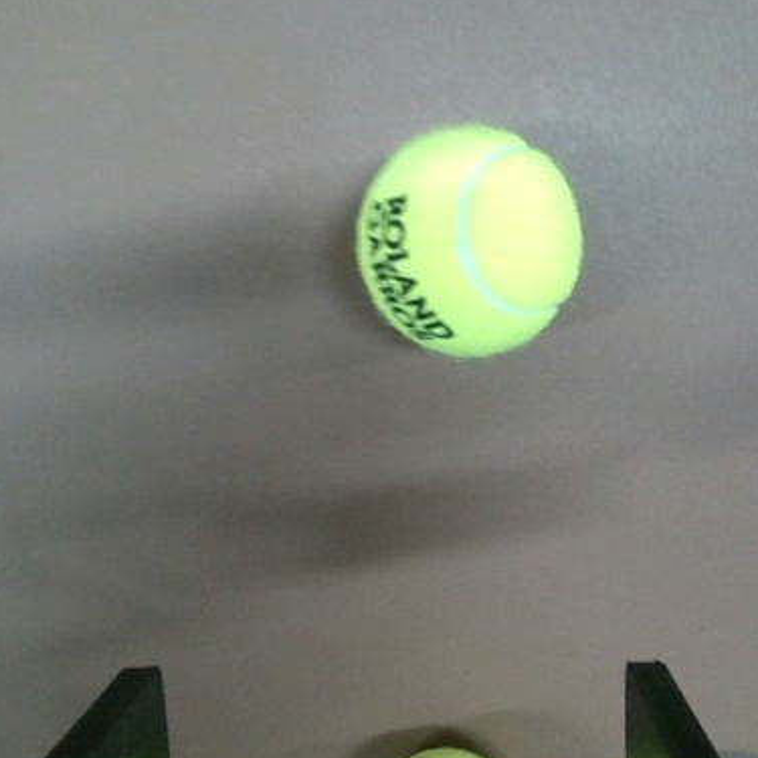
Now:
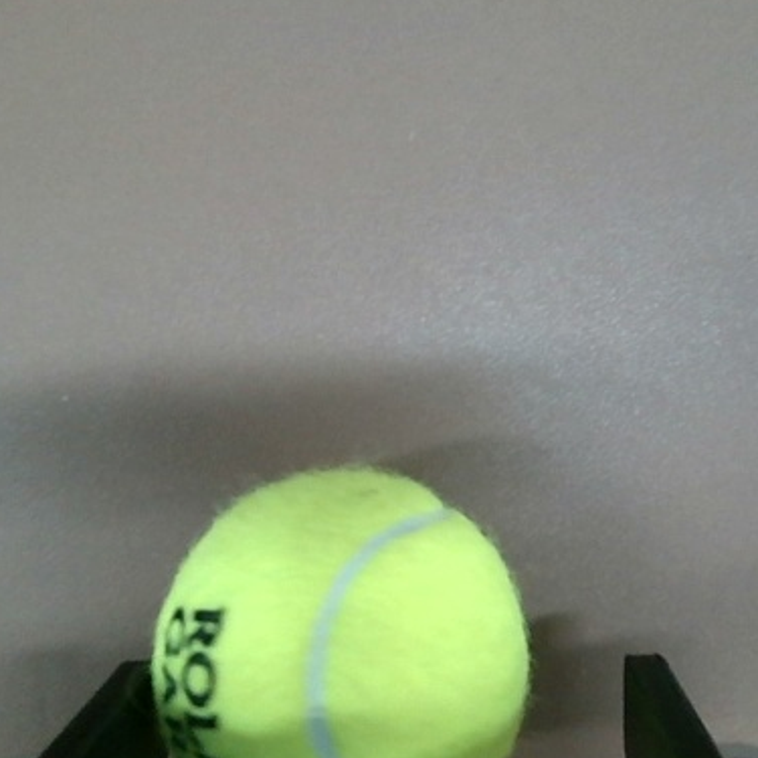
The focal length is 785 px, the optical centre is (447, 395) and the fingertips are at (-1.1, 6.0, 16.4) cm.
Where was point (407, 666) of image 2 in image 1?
[514, 222]
